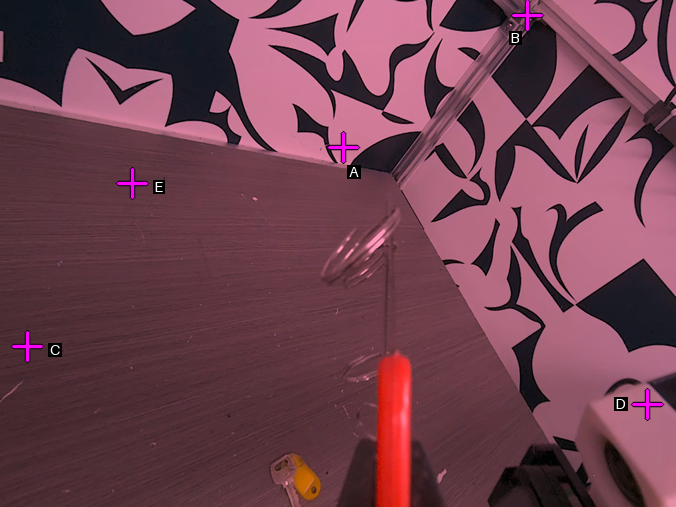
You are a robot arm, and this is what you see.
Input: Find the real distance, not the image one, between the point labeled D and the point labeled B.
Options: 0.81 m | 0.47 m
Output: 0.81 m
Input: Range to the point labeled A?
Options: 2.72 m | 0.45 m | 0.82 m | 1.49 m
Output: 0.82 m
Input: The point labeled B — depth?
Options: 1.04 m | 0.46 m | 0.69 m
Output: 0.69 m
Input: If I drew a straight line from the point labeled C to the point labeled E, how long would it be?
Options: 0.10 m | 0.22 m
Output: 0.22 m
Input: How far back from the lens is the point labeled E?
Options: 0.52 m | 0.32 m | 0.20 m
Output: 0.52 m
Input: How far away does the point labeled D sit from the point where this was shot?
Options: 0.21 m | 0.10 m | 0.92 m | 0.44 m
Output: 0.10 m
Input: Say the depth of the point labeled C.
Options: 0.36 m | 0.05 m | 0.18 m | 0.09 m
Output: 0.36 m
